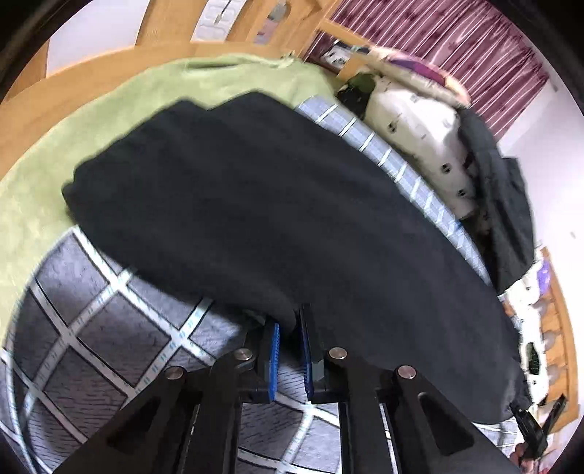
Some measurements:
The estimated distance from the dark pants at pixel [277, 204] to the checked bed at pixel [110, 328] is 0.130 m.
The distance from the camera to the dark pants at pixel [277, 204] is 0.157 m.
The checked bed at pixel [110, 328] is at a depth of 0.072 m.
Between the spot at [388, 255] and the spot at [258, 432], the greater distance from the camera belongs to the spot at [388, 255].
The camera sees the spot at [196, 289] at a depth of 0.103 m.
In this photo, of the spot at [317, 308] and the spot at [403, 369], the one closer to the camera is the spot at [403, 369].
Of the spot at [369, 268] and the spot at [102, 242], the one in front from the camera's view is the spot at [102, 242].
